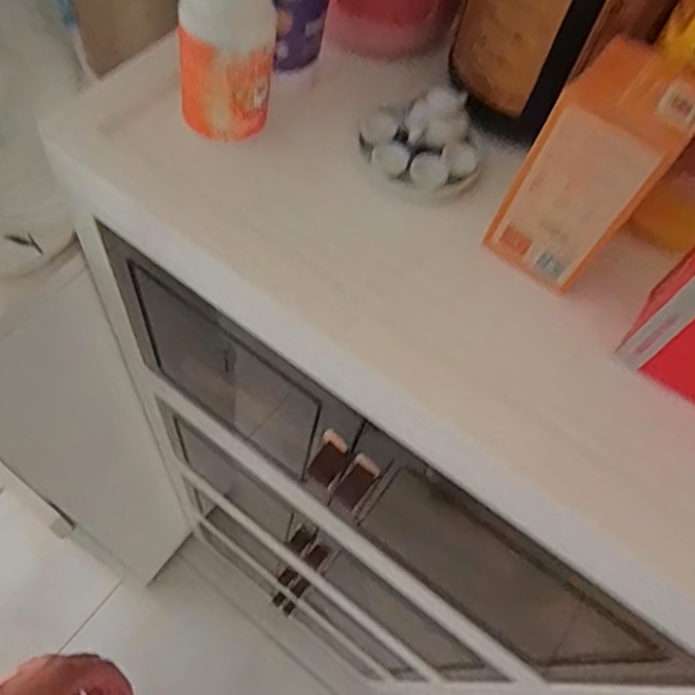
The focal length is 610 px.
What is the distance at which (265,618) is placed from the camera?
4.327 ft

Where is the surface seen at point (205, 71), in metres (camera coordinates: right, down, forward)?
(-0.075, -0.144, 0.314)

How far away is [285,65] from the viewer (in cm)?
36.1

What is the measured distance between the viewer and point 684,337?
28.9 cm

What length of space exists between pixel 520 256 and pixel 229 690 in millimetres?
1271

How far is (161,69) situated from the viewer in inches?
14.52

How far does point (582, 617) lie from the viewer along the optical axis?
0.430 m

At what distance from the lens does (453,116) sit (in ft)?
1.185

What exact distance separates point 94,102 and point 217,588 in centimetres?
119.0

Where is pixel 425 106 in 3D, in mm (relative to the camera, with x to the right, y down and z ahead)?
(43, -138, 357)

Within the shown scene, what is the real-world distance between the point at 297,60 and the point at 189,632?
4.151ft

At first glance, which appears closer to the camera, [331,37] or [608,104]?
[608,104]

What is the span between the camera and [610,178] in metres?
0.277

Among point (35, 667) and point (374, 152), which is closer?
point (374, 152)

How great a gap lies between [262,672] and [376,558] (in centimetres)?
94.1

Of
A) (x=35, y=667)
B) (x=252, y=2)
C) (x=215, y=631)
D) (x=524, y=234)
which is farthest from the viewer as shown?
(x=215, y=631)

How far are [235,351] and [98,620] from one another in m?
1.090

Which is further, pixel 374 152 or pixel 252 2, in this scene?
pixel 374 152

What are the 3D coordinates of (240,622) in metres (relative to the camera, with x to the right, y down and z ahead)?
(-0.240, 0.607, 1.314)

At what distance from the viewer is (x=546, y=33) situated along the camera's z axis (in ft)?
1.061

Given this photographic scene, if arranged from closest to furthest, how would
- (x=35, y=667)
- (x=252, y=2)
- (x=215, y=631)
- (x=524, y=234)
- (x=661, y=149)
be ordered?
(x=661, y=149) → (x=252, y=2) → (x=524, y=234) → (x=35, y=667) → (x=215, y=631)

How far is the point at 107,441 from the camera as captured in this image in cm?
124.0
